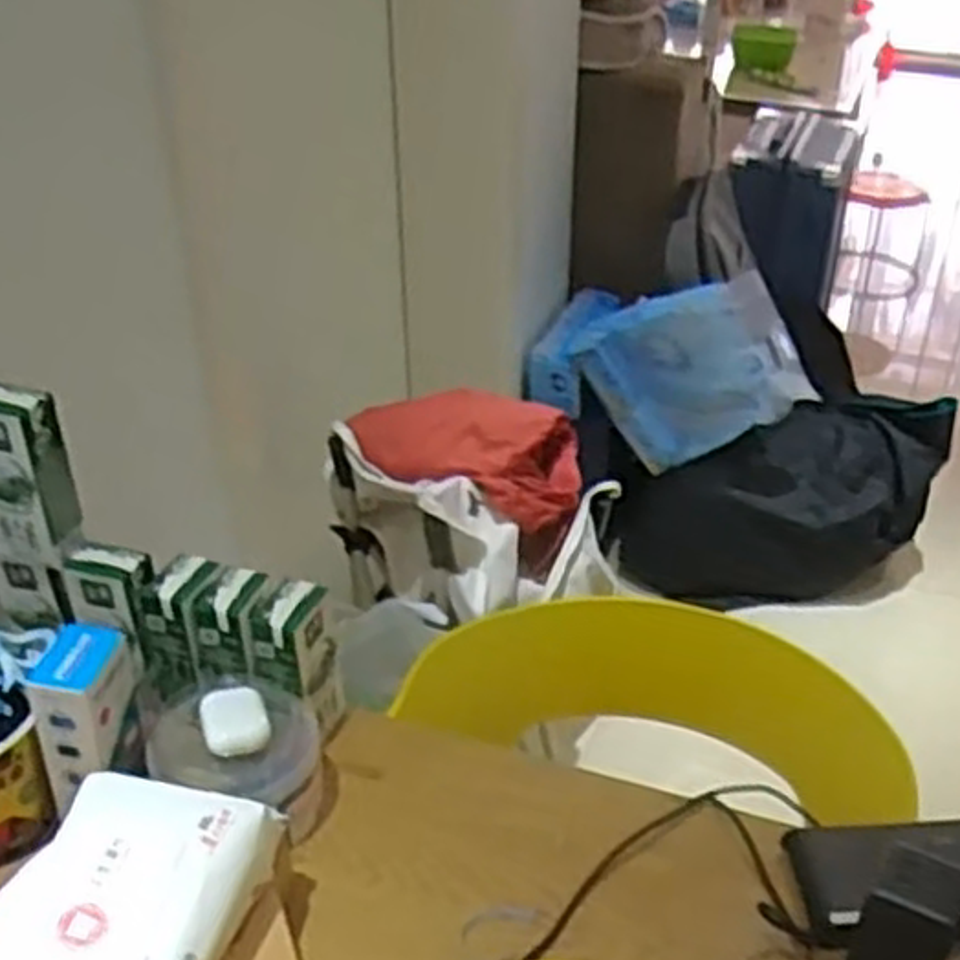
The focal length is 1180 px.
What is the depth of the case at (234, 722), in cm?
83.9
